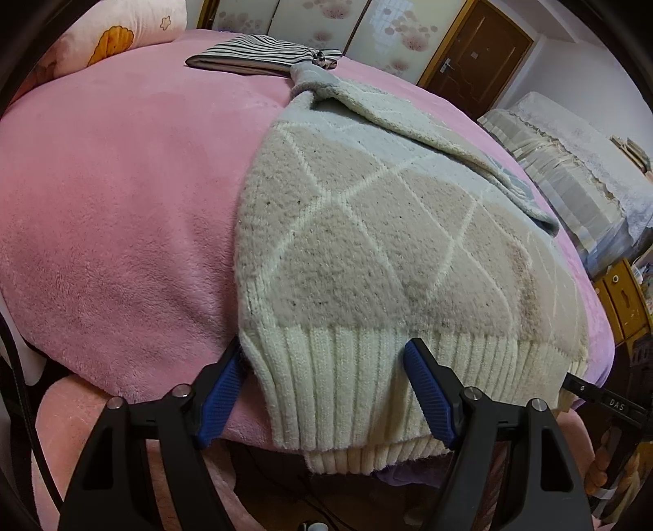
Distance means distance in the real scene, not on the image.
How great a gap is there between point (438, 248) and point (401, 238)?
0.027 m

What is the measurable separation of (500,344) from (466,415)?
3.42 inches

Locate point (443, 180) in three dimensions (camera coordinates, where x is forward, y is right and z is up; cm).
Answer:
(18.8, 10.1, 8.3)

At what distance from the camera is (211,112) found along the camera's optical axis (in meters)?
0.157

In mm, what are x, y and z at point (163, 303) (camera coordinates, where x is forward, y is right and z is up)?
(88, -67, -11)

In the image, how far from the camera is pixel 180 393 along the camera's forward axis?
0.065m

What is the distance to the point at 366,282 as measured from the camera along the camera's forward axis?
10.7cm

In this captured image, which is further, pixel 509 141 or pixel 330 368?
pixel 509 141

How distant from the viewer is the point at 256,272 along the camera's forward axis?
96 millimetres

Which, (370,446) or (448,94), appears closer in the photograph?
(370,446)

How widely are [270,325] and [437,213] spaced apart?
13.1cm

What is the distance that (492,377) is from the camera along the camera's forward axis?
0.119 metres

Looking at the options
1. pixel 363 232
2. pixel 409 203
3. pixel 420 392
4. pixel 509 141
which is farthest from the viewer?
pixel 509 141

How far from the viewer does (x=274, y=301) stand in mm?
94

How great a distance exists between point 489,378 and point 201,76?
1.386 feet

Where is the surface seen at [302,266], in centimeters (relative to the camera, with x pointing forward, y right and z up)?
(10.2, -0.9, 0.4)

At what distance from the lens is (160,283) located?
0.088 metres

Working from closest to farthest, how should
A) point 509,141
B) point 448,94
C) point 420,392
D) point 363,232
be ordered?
point 420,392 → point 363,232 → point 509,141 → point 448,94

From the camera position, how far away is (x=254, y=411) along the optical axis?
88 mm

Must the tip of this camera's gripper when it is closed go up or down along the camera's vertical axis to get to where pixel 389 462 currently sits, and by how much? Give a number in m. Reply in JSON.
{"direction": "down", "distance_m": 0.063}

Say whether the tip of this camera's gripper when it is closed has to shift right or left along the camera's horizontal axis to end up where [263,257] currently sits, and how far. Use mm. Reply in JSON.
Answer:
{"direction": "left", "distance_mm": 24}

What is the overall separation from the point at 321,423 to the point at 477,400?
0.200 feet

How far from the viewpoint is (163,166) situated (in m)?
0.108

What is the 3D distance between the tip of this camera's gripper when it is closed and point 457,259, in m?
0.091

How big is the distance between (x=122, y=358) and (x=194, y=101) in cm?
21.5

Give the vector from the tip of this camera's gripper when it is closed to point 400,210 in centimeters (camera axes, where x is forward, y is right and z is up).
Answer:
(0.8, 4.4, 7.3)

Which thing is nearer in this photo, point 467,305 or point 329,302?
point 329,302
